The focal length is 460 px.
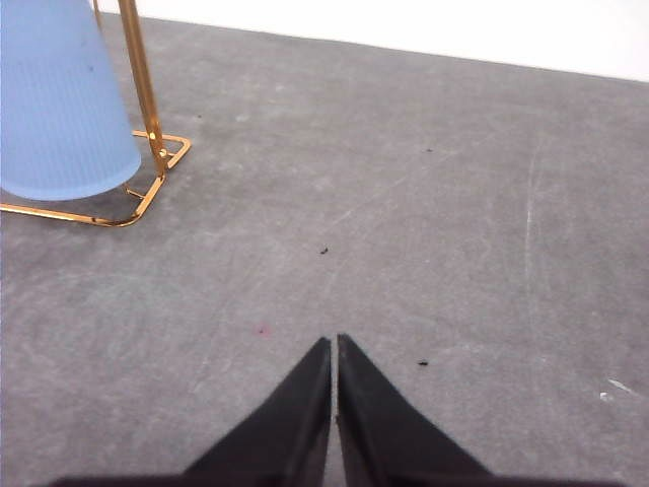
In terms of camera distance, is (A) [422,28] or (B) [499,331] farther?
(A) [422,28]

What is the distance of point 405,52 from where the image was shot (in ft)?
2.147

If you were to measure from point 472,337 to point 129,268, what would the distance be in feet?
0.693

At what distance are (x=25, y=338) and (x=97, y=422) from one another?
70 mm

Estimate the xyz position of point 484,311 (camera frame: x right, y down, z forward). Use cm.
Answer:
(9.2, 4.3, 28.2)

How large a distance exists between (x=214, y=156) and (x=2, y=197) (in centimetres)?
15.6

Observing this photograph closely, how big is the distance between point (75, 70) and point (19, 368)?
0.505ft

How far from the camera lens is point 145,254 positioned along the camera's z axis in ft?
0.975

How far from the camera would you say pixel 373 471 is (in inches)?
2.69

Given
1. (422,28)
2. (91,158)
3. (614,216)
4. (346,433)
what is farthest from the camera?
(422,28)

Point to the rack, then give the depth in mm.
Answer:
(143, 82), 309 mm

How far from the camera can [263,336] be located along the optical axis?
0.254 metres

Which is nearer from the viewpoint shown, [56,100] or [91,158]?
[56,100]

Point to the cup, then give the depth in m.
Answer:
(56,101), 0.241 m

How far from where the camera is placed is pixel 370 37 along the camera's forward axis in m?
0.649

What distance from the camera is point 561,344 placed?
0.266m

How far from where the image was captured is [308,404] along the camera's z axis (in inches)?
3.37

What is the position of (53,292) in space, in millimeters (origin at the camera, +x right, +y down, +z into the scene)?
(-161, 29, 266)

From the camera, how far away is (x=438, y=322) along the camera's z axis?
27.2 centimetres
